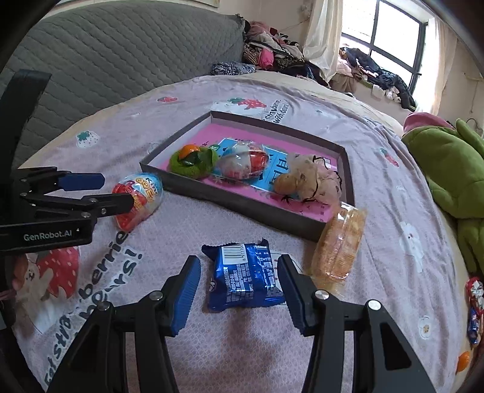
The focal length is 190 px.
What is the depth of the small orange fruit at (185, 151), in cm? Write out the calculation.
Actual size ≈ 3.0 cm
Edge pixels: (178, 155), (197, 145)
Apparent size = √((197 - 178)² + (155 - 145)²) = 21 px
Depth = focal length · actual size / apparent size = 190 · 3.0 / 21 = 27.1 cm
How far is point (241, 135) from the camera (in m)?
0.36
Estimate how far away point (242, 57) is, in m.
1.26
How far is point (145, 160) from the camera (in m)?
0.25
